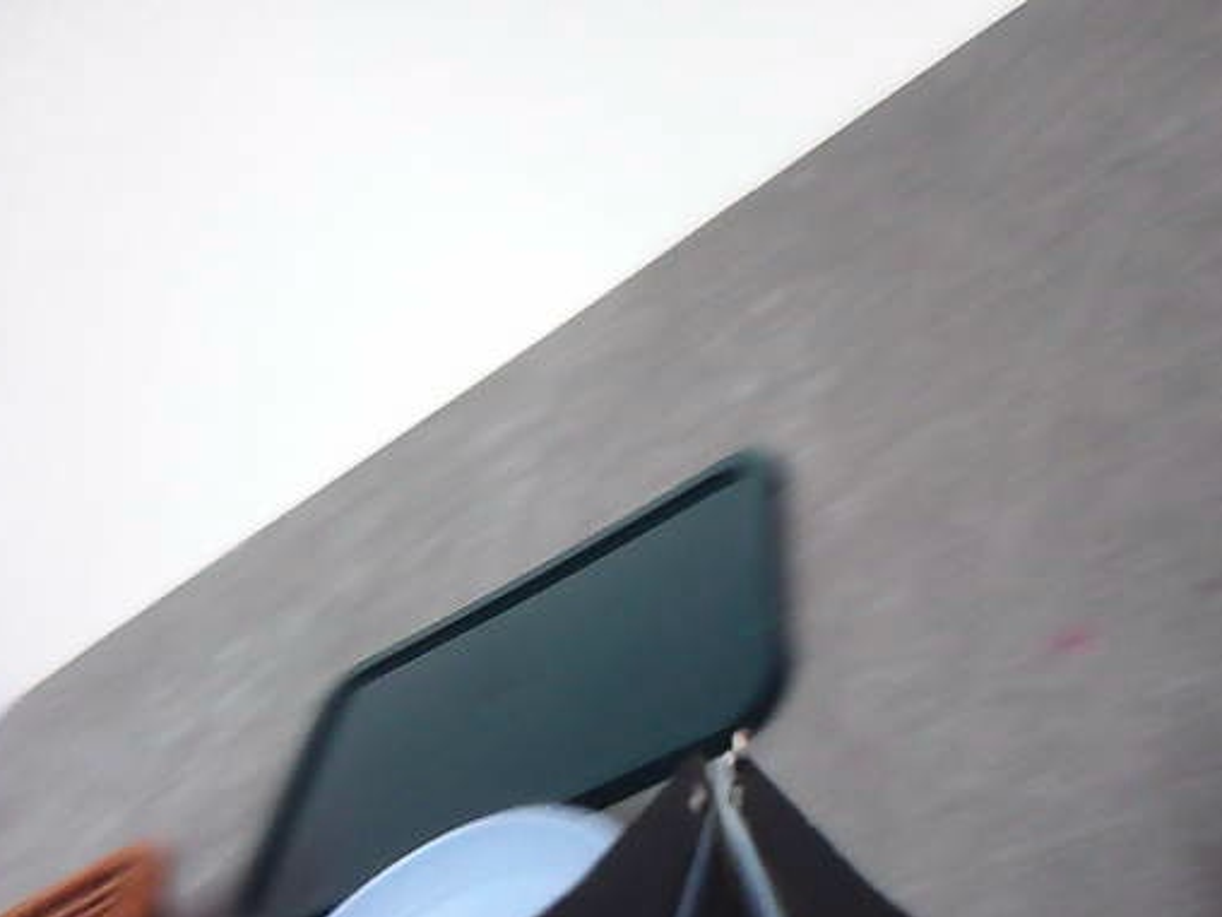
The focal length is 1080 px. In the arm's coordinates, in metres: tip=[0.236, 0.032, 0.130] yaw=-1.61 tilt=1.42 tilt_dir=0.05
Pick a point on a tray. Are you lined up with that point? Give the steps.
Tray: at (559, 677)
Spot straight below the gripper: below the picture
Gap right in the picture ≈ -0.142 m
Gap up in the picture ≈ 0.254 m
Picture right, in the arm's axes = (cos(yaw), sin(yaw)) = (cos(-1.61), sin(-1.61)) = (-0.039, -0.999)
Picture up, in the arm's axes = (-sin(yaw), cos(yaw)) = (0.999, -0.039)
Move = gap right · picture right + gap up · picture up = -0.142 · (-0.039, -0.999) + 0.254 · (0.999, -0.039) = (0.259, 0.132) m
Goal = tip + move = (0.236, 0.032) + (0.259, 0.132) = (0.495, 0.164) m
Length of the move = √(0.259² + 0.132²) = 0.291 m
Lined up (within 0.02 m)? 0.291 ≥ 0.02, so no
